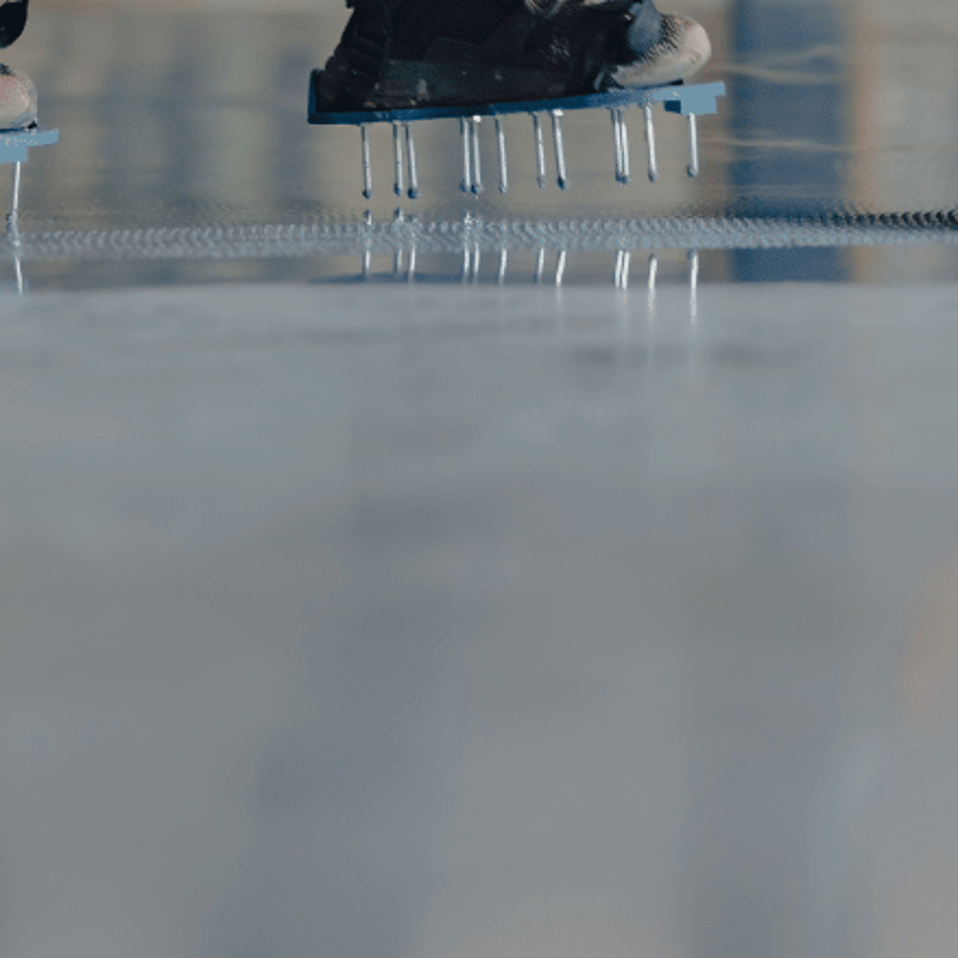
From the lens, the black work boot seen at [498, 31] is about 3.07 m away.
